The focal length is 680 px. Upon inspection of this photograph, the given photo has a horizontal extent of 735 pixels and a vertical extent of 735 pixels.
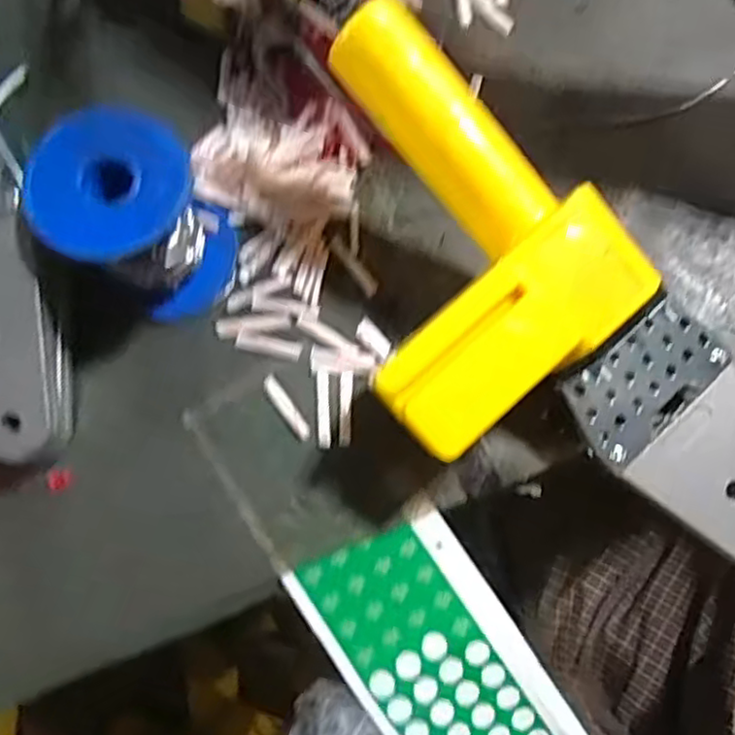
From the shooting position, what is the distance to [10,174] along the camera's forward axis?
0.30m

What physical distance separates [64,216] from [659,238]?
252mm

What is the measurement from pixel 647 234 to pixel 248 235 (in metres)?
0.19

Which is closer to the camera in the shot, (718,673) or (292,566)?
(292,566)

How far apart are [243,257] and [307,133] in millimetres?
67

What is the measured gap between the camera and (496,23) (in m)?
0.36

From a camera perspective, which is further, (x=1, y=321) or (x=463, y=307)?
(x=1, y=321)

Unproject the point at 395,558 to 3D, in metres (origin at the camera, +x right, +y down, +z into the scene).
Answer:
(0.012, 0.082, 0.283)

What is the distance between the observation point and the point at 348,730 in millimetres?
242

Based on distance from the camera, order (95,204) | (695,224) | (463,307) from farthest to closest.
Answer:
(695,224) > (95,204) > (463,307)

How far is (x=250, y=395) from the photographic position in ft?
1.02

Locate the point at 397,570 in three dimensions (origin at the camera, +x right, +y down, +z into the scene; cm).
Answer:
(1.3, 8.7, 28.2)

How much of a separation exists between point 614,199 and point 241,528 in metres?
0.23

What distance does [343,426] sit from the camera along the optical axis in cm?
29.8

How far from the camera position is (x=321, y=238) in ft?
1.07

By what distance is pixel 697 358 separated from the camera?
0.27 meters

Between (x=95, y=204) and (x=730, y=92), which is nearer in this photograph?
(x=95, y=204)

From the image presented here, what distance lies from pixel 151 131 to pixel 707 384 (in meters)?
0.25

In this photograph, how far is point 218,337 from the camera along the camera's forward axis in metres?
0.32

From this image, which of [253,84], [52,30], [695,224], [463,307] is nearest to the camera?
[463,307]

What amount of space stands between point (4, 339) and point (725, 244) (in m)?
0.32

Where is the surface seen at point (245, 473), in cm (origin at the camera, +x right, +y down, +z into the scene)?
(-5.2, 4.7, 29.7)

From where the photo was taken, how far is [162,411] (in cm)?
31.2
